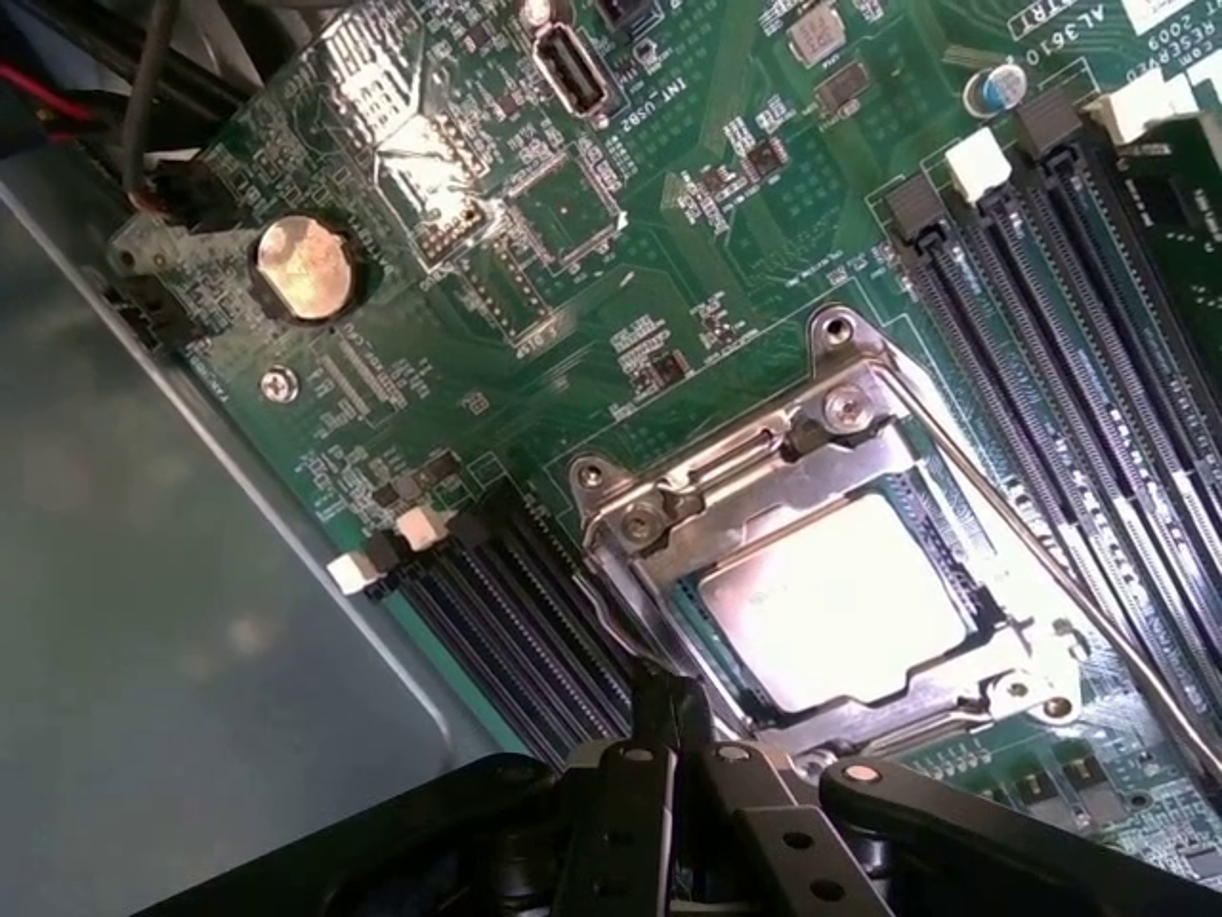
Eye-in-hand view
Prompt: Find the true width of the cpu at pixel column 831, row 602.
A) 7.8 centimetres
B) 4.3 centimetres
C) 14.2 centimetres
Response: B

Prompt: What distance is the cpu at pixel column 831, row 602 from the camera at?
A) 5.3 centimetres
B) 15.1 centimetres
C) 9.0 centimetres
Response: B

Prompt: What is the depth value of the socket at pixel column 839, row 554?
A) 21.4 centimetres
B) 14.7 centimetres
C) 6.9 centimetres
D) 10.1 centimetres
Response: B

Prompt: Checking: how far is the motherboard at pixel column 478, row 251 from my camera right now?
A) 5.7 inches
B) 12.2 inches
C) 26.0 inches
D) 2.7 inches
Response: A

